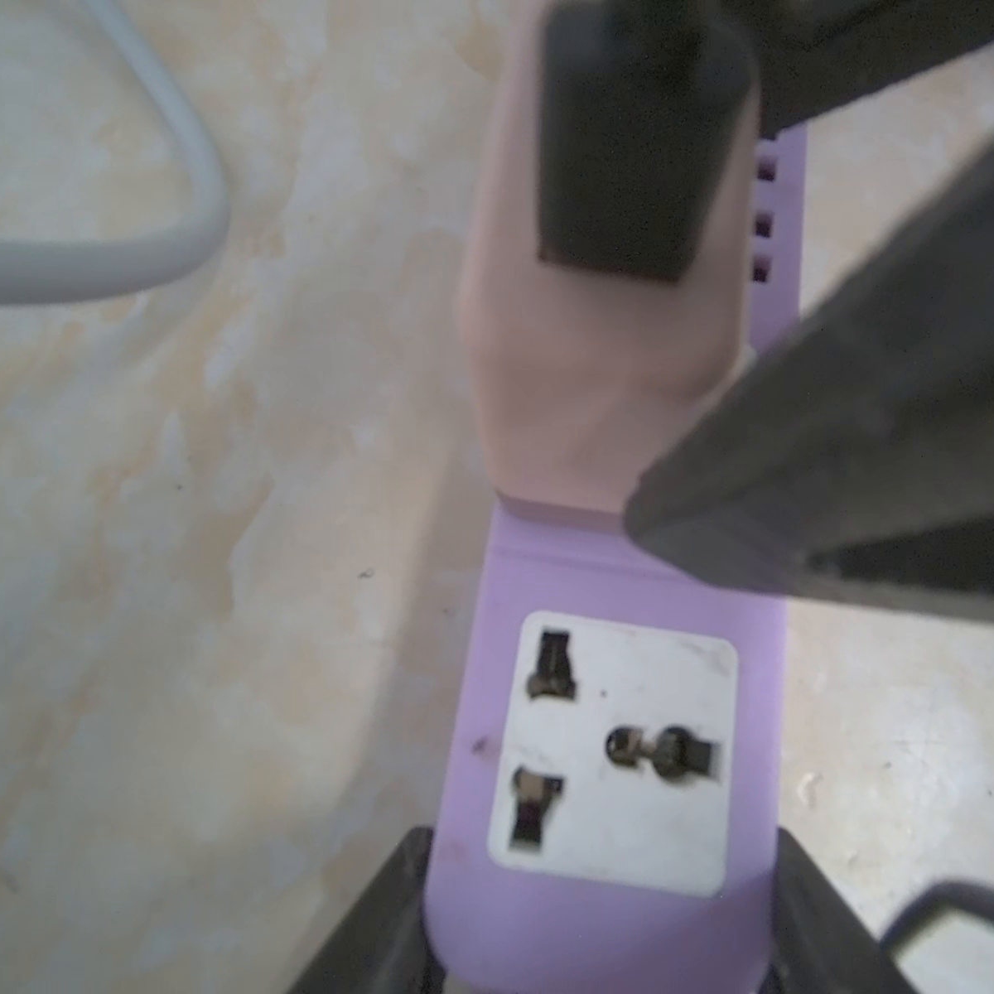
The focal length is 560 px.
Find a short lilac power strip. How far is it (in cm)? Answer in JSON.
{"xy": [531, 933], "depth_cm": 6.8}
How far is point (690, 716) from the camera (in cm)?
7.5
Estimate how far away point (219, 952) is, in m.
0.091
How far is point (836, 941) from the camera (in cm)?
6.6
